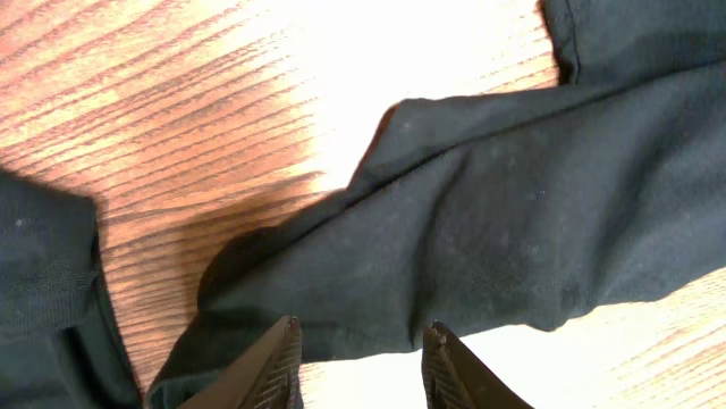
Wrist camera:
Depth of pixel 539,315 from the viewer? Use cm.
17.5 cm.

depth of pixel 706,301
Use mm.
231 mm.

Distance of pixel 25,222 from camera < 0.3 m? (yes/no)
Yes.

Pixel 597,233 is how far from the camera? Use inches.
6.7 in.

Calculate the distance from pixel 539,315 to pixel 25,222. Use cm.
22.8 cm.

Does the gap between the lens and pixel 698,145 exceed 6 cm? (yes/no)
Yes.

